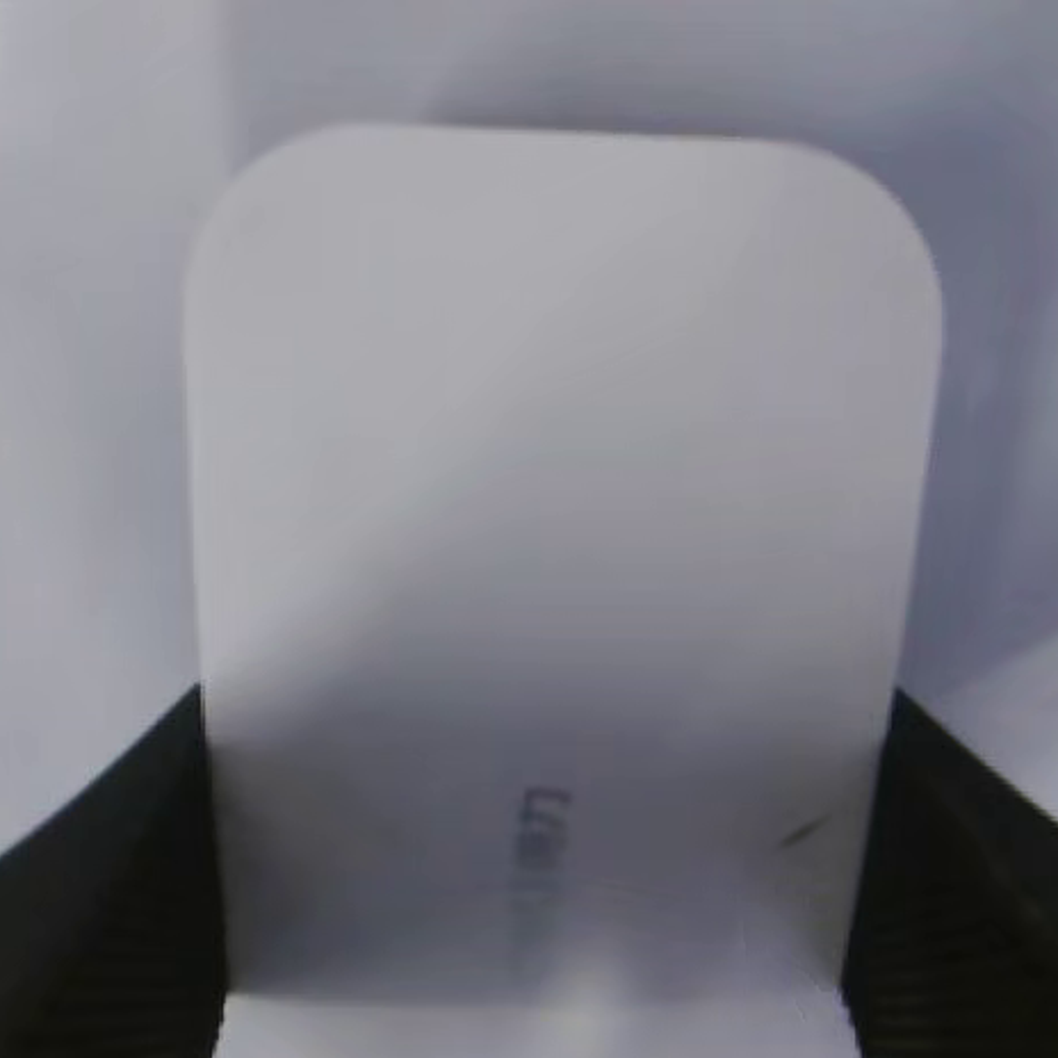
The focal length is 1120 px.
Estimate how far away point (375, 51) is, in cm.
11.0
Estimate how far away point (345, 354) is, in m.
0.09
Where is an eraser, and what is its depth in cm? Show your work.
Location: (564, 457)
Endpoints: (199, 609), (906, 609)
Apparent size = 906 - 199 = 707 px
Actual size: about 6.1 cm
Depth = focal length * actual size / apparent size = 1120 * 6.1 / 707 = 9.7 cm
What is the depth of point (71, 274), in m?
0.12
